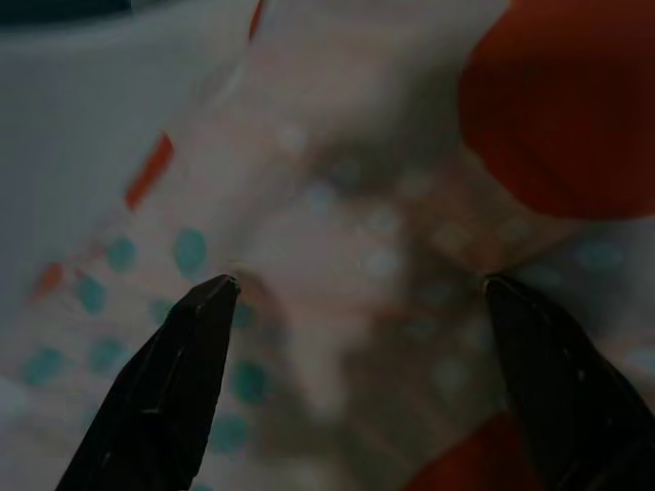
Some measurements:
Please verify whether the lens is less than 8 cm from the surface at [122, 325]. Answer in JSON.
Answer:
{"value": false}
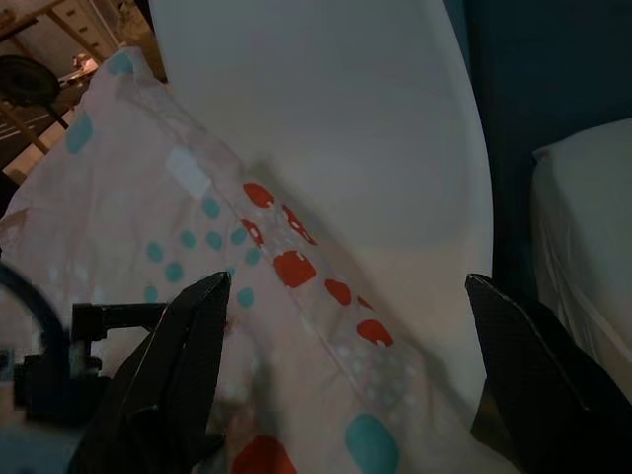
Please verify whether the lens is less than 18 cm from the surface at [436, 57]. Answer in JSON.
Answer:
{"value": false}
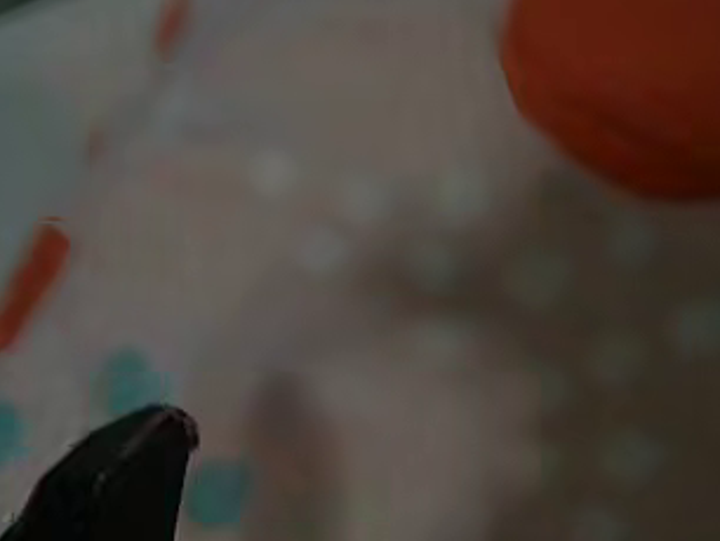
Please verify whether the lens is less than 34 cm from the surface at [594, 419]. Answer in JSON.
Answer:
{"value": true}
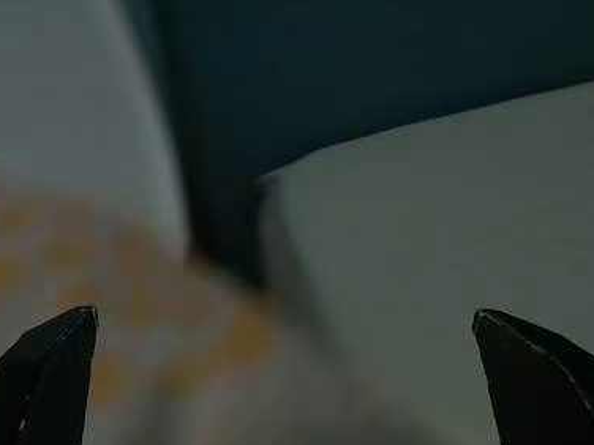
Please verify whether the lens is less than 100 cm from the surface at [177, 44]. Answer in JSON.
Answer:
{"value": true}
